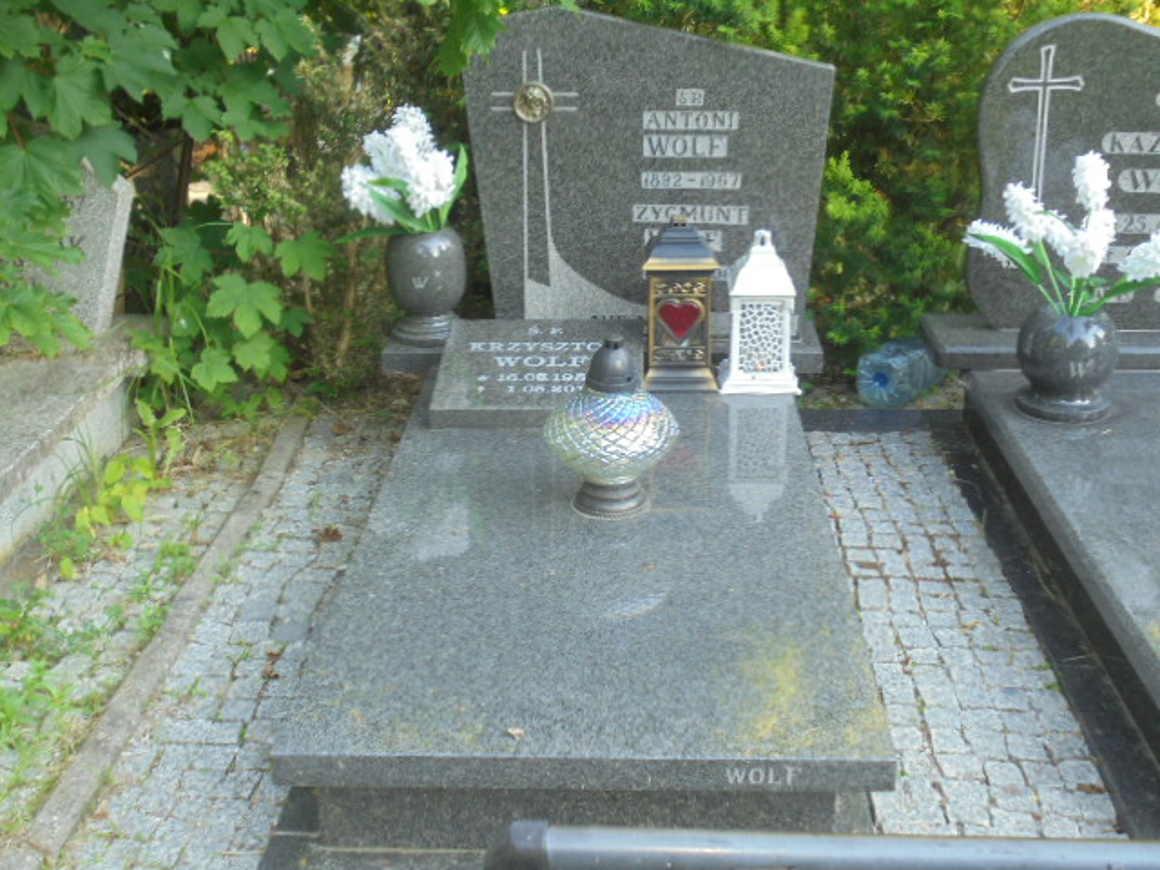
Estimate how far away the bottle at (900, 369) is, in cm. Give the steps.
Opposite edges: (856, 375), (944, 375)
Actual size ≈ 23.6 cm
Size in the image = 944 − 856 = 88 px
Focal length ≈ 1440 px
Distance from the camera = focal length × actual size ÷ size in the image = 1440 × 23.6 ÷ 88 = 386.2 cm
